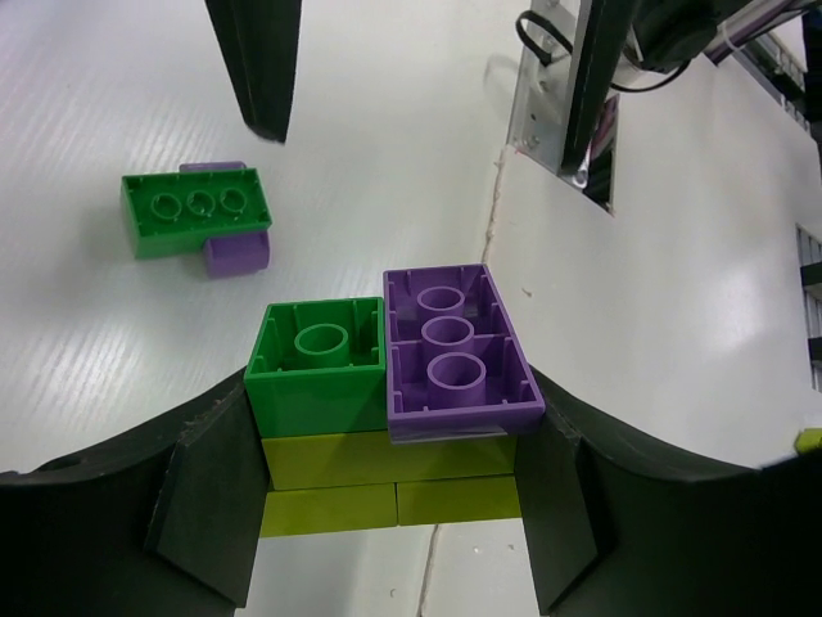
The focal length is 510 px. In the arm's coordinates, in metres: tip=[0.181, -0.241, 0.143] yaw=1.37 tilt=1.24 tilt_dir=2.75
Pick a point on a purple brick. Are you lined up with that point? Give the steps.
Purple brick: at (460, 379)
Where the gripper would land if lowered vertically: (393, 371)
Offset right in the image: about 0.002 m
Offset up in the image: about -0.008 m
Image right, in the arm's axes = (cos(yaw), sin(yaw)) = (cos(1.37), sin(1.37)) = (0.199, 0.980)
Image up, in the arm's axes = (-sin(yaw), cos(yaw)) = (-0.980, 0.199)
Move = offset right * image right + offset up * image up = 0.002 * (0.199, 0.980) + (-0.008) * (-0.980, 0.199) = (0.008, 0.000) m
New position = tip + move = (0.181, -0.241) + (0.008, 0.000) = (0.189, -0.241) m
Distance to move = sqrt(0.008^2 + 0.000^2) = 0.008 m
Lined up (within 0.02 m)? 0.008 < 0.02, so yes
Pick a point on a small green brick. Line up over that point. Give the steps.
Small green brick: at (464, 500)
Where the gripper would land if lowered vertically: (393, 371)
Offset right in the image: about 0.017 m
Offset up in the image: about -0.036 m
Image right, in the arm's axes = (cos(yaw), sin(yaw)) = (cos(1.37), sin(1.37)) = (0.199, 0.980)
Image up, in the arm's axes = (-sin(yaw), cos(yaw)) = (-0.980, 0.199)
Move = offset right * image right + offset up * image up = 0.017 * (0.199, 0.980) + (-0.036) * (-0.980, 0.199) = (0.039, 0.009) m
New position = tip + move = (0.181, -0.241) + (0.039, 0.009) = (0.220, -0.232) m
Distance to move = sqrt(0.039^2 + 0.009^2) = 0.040 m
Lined up before moving (within 0.02 m)? 0.040 >= 0.02, so no
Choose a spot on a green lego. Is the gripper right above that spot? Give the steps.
Green lego: at (175, 211)
Where the gripper would land if lowered vertically: (393, 371)
Offset right in the image: about -0.062 m
Offset up in the image: about 0.090 m
Image right, in the arm's axes = (cos(yaw), sin(yaw)) = (cos(1.37), sin(1.37)) = (0.199, 0.980)
Image up, in the arm's axes = (-sin(yaw), cos(yaw)) = (-0.980, 0.199)
Move = offset right * image right + offset up * image up = -0.062 * (0.199, 0.980) + 0.090 * (-0.980, 0.199) = (-0.101, -0.043) m
New position = tip + move = (0.181, -0.241) + (-0.101, -0.043) = (0.080, -0.284) m
Distance to move = sqrt((-0.101)^2 + (-0.043)^2) = 0.110 m
Lined up (within 0.02 m)? 0.110 >= 0.02, so no
